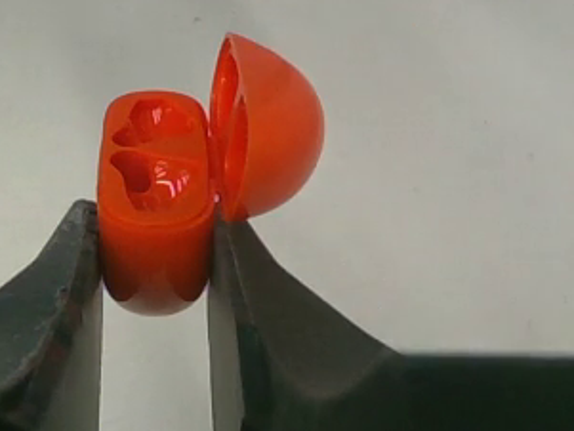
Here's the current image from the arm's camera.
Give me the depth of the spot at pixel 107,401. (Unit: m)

0.318 meters from the camera.

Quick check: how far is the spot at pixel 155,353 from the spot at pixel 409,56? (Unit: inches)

My estimate is 9.2 inches.

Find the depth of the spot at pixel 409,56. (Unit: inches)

Estimated at 17.7 inches.

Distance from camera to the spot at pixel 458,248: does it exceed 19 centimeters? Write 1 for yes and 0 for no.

1

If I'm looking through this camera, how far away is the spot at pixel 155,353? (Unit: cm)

Somewhere near 33.2 centimeters.

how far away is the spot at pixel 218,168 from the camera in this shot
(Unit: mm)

It's 132 millimeters away.

